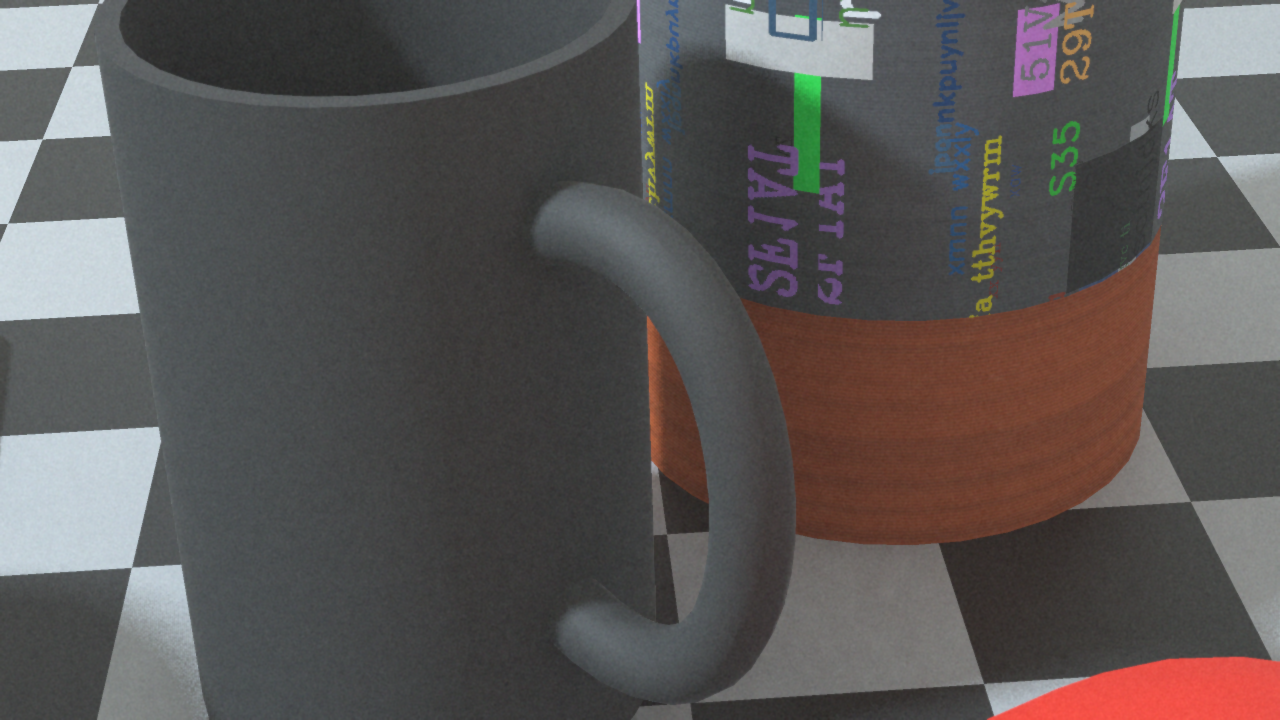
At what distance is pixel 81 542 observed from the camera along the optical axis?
34.7cm

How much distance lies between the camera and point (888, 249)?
314mm

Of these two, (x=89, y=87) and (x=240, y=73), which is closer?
(x=240, y=73)

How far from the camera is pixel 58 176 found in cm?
46.6

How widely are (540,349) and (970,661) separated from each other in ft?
0.297

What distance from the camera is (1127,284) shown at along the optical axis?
1.098ft

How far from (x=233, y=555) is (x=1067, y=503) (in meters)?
0.138

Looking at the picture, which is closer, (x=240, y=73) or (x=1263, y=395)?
(x=240, y=73)

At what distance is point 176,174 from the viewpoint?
9.89 inches

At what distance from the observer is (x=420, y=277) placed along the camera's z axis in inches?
9.88

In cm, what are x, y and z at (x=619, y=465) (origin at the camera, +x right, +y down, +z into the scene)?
(-0.3, 1.4, 28.4)

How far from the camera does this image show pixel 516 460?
26.8 centimetres

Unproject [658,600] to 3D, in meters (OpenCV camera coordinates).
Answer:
(0.003, 0.036, 0.329)

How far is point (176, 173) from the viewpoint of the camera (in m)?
0.251

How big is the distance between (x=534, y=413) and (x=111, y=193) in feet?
0.719

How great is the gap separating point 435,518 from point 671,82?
0.085 m

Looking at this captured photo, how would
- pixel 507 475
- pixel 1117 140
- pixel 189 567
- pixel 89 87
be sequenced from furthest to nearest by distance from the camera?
pixel 89 87
pixel 1117 140
pixel 189 567
pixel 507 475
